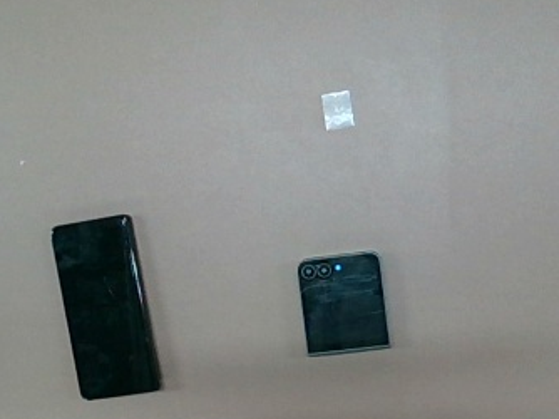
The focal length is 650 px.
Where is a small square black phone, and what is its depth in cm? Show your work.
Location: (342, 292)
Edge pixels: (337, 256), (349, 351)
Size in the image = √((349 - 337)² + (351 - 256)²) = 96 px
Actual size ≈ 8.3 cm
Distance from the camera = focal length × actual size / size in the image = 650 × 8.3 / 96 = 56.2 cm
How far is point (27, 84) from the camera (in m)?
0.555
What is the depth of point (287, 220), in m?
0.556
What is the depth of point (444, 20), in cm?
52.6
